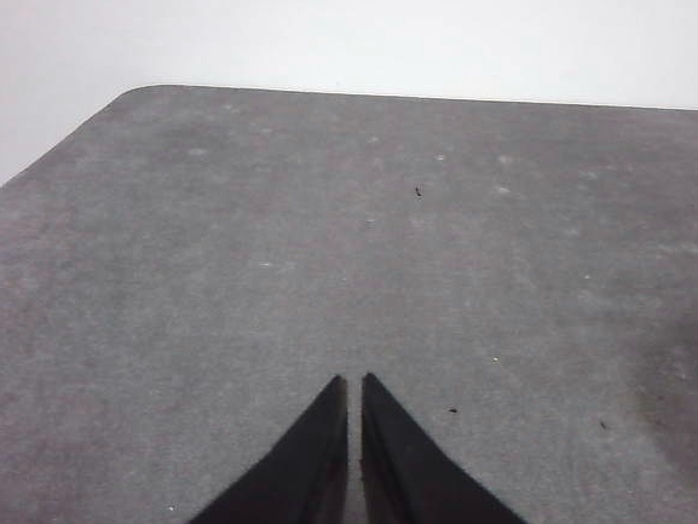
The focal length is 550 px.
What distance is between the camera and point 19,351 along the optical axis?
29.5 cm

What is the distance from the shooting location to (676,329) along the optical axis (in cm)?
33.0

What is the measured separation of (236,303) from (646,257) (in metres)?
0.293

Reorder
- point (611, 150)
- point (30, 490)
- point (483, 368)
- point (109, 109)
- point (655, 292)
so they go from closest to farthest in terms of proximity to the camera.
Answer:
point (30, 490) < point (483, 368) < point (655, 292) < point (611, 150) < point (109, 109)

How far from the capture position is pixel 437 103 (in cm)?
68.7

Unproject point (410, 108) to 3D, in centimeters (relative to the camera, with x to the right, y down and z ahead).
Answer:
(7.5, -18.8, 66.8)

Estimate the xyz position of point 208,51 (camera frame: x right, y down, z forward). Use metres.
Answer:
(-0.173, -0.260, 0.680)

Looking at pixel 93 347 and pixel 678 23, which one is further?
pixel 678 23

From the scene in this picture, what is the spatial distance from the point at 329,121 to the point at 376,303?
13.06 inches

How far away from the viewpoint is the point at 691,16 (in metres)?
0.646

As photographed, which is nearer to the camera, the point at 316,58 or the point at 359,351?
the point at 359,351

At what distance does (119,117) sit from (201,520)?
60.7 centimetres

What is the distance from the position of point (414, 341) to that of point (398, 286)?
0.054m

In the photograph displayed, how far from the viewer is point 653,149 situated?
0.580m

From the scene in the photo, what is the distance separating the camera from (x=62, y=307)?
327 mm

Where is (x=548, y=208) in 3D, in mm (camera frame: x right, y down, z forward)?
(166, -44, 457)

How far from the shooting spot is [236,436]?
0.254m

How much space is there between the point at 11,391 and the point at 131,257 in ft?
0.404

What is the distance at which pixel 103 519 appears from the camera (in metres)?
0.219

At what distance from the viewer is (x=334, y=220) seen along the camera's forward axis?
0.427m

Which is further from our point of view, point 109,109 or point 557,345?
point 109,109

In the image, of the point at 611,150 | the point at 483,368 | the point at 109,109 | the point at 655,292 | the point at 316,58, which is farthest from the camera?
the point at 316,58
